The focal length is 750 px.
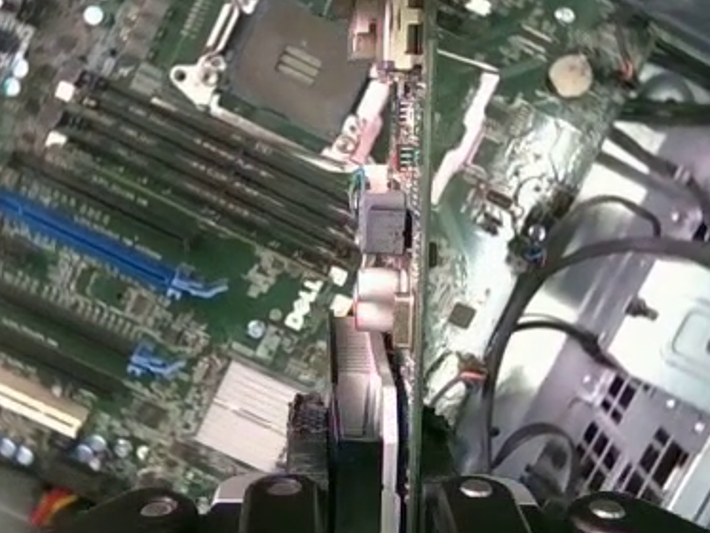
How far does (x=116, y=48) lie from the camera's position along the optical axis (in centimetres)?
33.0

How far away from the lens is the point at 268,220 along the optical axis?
0.35 m

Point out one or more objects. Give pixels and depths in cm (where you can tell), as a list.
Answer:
- gpu (395, 215)
- square silver processor socket (285, 61): 33.4 cm

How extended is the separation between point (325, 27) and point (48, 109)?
133 millimetres

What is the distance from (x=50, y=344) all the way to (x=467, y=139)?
0.22 meters

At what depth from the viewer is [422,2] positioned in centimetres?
12.6

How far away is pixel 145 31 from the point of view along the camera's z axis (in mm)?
326

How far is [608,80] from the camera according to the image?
0.34 m

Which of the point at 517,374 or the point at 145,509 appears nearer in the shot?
the point at 145,509

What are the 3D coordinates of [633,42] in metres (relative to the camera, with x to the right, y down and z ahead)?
(0.128, -0.103, 0.340)

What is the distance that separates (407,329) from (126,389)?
25.5cm

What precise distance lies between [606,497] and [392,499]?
3.7 cm

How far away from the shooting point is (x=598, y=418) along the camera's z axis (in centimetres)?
37.9

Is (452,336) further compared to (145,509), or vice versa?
(452,336)

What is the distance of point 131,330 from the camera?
0.35 m

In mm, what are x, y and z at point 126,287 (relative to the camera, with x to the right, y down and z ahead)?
(-108, 10, 352)

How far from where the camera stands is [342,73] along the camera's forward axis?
335 millimetres

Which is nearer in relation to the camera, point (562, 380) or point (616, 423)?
point (616, 423)
